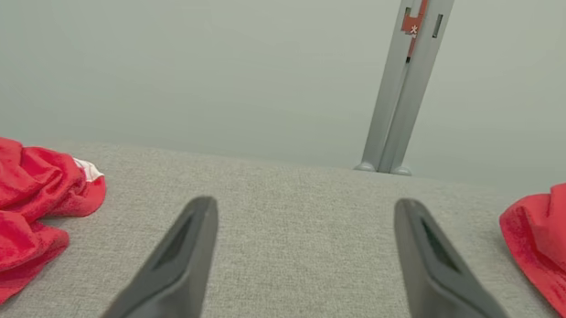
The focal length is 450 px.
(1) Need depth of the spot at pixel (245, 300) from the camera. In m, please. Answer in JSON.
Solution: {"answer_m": 0.261}
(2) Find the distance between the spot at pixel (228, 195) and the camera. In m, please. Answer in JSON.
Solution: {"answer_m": 0.370}
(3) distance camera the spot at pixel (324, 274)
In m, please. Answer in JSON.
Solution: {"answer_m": 0.291}
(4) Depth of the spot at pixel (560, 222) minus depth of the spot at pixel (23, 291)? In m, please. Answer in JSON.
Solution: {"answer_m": 0.056}
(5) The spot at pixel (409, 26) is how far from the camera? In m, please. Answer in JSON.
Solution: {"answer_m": 0.683}
